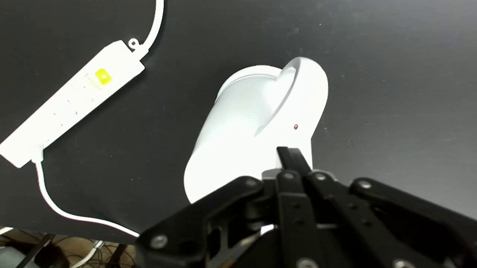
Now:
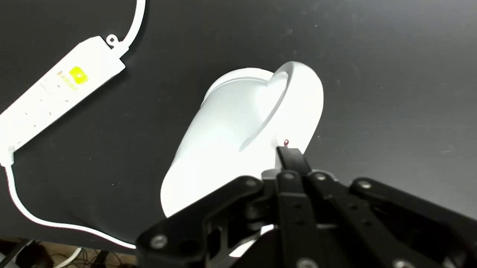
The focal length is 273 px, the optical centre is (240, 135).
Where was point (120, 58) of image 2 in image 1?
[140, 60]
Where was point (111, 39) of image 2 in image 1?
[133, 43]
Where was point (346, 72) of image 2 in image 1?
[349, 67]
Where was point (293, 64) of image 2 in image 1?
[300, 59]
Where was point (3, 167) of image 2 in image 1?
[34, 163]
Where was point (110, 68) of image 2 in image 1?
[131, 69]
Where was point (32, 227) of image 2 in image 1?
[57, 221]
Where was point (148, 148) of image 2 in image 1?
[165, 143]
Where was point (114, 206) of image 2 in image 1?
[133, 200]
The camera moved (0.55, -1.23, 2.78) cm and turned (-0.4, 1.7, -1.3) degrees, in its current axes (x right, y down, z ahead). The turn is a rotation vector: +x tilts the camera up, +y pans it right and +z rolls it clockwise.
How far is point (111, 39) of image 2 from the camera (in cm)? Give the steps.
In image 1: (133, 43)
Lens distortion: small
Corrected for the turn = (133, 43) rotated by (0.4, -1.7, 1.3) degrees = (125, 37)
Parallax in x = 125 - 111 = 14 px
Pixels from centre = 125 - 240 = -115 px
Depth = (focal length · move right - pixels from centre · move ahead) / parallax = (273 · 0.55 - (-115) · 2.78) / 14 = (150.15 - (-319.7)) / 14 = 469.85 / 14 = 33.6 cm
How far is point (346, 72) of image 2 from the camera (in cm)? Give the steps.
In image 1: (349, 67)
Lens distortion: small
Corrected for the turn = (349, 67) rotated by (0.4, -1.7, 1.3) degrees = (341, 68)
Parallax in x = 341 - 346 = -5 px, too small to triangulate
Depth ≈ 33.3 cm
